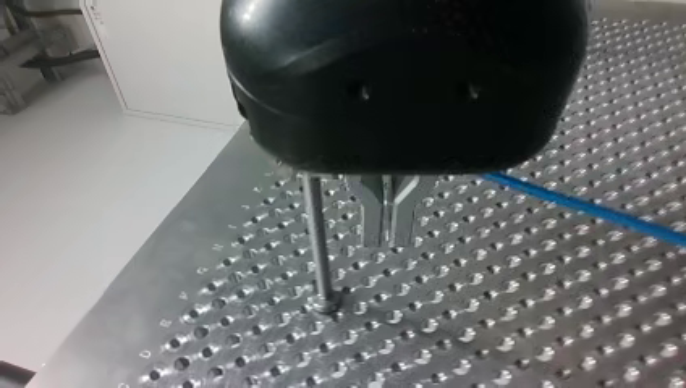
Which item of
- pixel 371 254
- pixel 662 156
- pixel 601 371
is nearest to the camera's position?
pixel 601 371

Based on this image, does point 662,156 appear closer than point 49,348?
Yes

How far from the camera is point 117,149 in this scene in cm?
159.3

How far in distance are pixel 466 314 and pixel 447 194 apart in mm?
103

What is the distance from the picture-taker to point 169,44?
4.849 feet

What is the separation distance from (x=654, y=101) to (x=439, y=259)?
279 mm

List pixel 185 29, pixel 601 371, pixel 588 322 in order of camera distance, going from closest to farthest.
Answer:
pixel 601 371, pixel 588 322, pixel 185 29

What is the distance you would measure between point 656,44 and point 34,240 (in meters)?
1.441

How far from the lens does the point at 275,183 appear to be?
37.2cm

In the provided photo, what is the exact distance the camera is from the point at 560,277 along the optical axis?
29.6 centimetres

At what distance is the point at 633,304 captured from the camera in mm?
279

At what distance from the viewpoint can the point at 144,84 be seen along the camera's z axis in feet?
5.311

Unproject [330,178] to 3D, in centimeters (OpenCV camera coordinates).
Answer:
(-1.2, -2.0, 37.3)

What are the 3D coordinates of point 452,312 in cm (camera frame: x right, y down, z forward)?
(6.0, 6.1, 28.0)

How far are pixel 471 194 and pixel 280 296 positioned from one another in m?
0.155

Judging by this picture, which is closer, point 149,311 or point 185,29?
point 149,311

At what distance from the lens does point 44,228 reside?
4.441 feet

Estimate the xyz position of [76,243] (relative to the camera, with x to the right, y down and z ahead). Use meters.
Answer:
(-0.717, 0.102, 1.312)

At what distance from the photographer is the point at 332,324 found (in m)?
0.277

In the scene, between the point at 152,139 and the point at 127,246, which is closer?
the point at 127,246

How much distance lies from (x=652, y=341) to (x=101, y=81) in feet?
6.808

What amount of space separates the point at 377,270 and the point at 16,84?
1.982 m

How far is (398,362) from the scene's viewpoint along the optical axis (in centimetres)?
25.8
